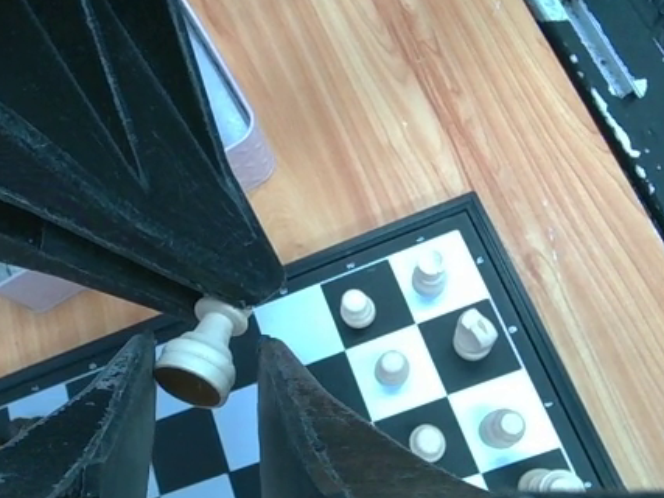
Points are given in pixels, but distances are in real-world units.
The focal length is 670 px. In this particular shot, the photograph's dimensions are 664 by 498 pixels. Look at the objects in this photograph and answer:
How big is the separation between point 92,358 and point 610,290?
0.258 m

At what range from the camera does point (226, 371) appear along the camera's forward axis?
0.130m

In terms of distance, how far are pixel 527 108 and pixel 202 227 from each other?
288 millimetres

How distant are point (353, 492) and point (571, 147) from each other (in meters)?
0.330

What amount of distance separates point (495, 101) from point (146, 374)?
12.06 inches

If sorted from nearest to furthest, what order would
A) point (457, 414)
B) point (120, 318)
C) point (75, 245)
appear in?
point (75, 245)
point (457, 414)
point (120, 318)

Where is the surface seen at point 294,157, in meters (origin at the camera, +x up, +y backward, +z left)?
(0.051, -0.385, 0.023)

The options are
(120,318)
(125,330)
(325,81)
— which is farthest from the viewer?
(325,81)

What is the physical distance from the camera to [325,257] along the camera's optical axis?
1.122 feet

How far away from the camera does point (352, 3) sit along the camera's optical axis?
0.413 meters

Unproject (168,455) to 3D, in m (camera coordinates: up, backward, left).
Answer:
(-0.101, -0.318, 0.080)

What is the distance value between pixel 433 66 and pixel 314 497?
1.152ft

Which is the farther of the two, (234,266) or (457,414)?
(457,414)

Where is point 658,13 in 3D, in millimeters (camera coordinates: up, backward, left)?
(122, -387, -167)

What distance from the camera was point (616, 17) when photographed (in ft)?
1.280

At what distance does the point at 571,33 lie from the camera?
1.281ft

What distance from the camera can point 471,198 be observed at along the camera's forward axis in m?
0.342

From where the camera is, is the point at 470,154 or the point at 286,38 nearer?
the point at 470,154

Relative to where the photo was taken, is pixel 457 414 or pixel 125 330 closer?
pixel 457 414

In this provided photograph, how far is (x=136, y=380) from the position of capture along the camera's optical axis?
11.0cm

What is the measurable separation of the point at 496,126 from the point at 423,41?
2.64 inches

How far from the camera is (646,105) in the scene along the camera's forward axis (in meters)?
0.372

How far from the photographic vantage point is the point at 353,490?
0.232ft
